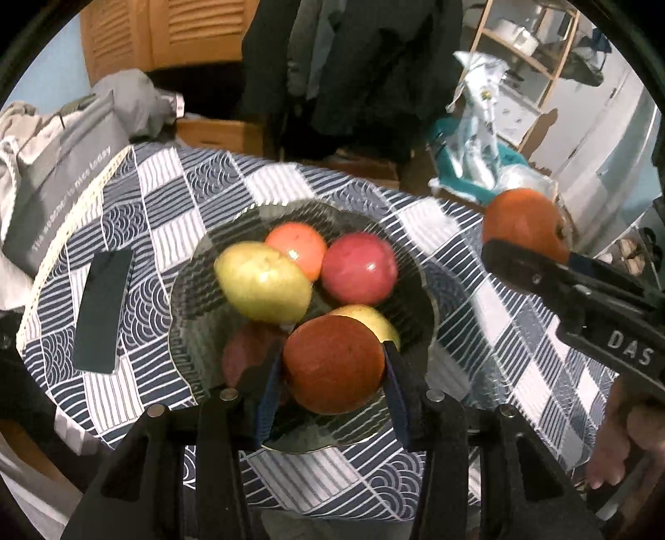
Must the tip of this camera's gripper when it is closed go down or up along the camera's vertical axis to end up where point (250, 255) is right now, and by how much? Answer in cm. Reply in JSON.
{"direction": "up", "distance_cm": 5.2}

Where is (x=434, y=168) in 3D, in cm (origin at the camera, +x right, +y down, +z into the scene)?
(23.3, -24.9, 49.8)

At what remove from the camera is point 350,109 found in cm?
44.0

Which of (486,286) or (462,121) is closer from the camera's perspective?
(486,286)

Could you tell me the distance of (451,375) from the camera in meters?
0.225

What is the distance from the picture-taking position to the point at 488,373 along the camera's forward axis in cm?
24.5

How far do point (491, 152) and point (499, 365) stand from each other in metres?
0.478

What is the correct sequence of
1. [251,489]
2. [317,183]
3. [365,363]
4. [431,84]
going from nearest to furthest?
[365,363] < [251,489] < [317,183] < [431,84]

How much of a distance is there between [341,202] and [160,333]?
0.267m

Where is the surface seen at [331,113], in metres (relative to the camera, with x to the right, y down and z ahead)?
(0.001, -0.340, 0.440)

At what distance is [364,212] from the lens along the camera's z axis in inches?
12.36

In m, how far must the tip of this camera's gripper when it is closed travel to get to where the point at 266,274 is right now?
0.072

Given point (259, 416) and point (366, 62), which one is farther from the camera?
point (366, 62)

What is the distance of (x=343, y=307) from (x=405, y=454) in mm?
156

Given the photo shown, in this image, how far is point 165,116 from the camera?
1.639 feet

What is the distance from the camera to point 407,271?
0.813 ft

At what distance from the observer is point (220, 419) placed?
0.200 feet

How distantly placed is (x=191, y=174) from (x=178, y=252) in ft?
0.424

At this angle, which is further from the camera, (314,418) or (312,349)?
(314,418)

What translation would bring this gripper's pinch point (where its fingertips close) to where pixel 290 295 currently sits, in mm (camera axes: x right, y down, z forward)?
(-29, -23, 52)

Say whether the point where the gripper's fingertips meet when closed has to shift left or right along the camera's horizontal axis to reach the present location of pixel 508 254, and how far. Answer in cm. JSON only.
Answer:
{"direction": "right", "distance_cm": 8.7}

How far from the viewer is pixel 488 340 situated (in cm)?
26.5

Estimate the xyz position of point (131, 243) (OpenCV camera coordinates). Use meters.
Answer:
(-0.259, -0.047, 0.255)

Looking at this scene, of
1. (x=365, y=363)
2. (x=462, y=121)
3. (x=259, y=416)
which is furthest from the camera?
(x=462, y=121)

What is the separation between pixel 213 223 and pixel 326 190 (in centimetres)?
15.3

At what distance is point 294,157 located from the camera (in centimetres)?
75.5

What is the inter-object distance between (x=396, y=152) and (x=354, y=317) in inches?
25.24
